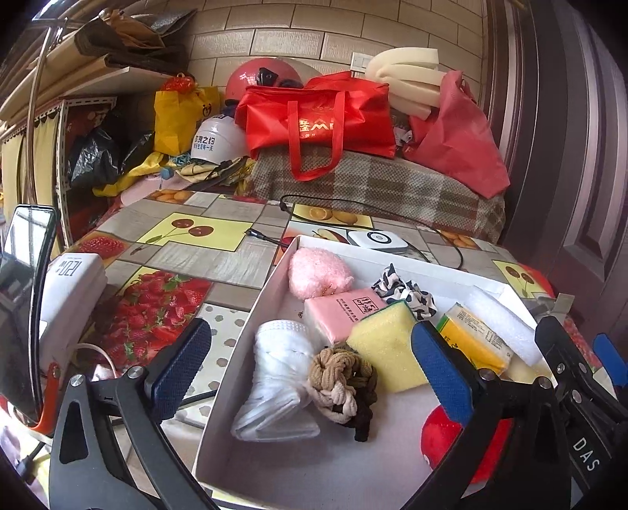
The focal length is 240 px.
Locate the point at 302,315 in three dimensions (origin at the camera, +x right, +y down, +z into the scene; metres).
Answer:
(-0.007, 0.053, 0.216)

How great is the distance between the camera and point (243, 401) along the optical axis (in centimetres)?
13.1

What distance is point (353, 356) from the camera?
0.444ft

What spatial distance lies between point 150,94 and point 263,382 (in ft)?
3.540

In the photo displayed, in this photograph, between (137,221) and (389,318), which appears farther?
(137,221)

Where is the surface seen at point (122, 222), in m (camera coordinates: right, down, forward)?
(-0.322, -0.059, 0.319)

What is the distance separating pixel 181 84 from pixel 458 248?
85.4 cm

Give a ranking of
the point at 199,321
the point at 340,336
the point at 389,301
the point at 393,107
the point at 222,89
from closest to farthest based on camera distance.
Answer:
the point at 199,321 < the point at 340,336 < the point at 389,301 < the point at 393,107 < the point at 222,89

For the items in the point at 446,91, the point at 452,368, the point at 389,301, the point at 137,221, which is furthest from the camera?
the point at 446,91

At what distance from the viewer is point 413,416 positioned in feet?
0.449

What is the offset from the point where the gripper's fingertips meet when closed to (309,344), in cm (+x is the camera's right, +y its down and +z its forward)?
(0.0, 2.2, 2.0)

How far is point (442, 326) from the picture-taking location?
0.167 meters

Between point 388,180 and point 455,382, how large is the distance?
565 mm

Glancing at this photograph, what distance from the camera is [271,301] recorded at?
0.197 metres

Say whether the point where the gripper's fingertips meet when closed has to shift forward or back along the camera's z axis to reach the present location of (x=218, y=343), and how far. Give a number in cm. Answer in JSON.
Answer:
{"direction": "forward", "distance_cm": 4.9}

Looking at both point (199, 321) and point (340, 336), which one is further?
point (340, 336)

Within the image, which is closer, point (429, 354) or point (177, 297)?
point (429, 354)

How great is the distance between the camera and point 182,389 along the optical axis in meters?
0.072

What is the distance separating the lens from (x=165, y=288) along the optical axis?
0.221 m

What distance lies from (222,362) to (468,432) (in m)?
0.168

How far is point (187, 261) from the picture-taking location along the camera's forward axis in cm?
26.7

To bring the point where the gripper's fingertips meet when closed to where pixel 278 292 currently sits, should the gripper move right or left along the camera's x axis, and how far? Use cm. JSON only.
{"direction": "left", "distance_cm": 2.9}

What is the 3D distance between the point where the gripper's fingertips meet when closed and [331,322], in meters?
0.050

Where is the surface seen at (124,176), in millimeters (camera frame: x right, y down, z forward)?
(-627, -271, 601)

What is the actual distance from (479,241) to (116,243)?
71.7cm

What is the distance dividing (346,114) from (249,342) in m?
0.517

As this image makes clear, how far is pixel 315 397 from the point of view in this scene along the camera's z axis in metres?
0.113
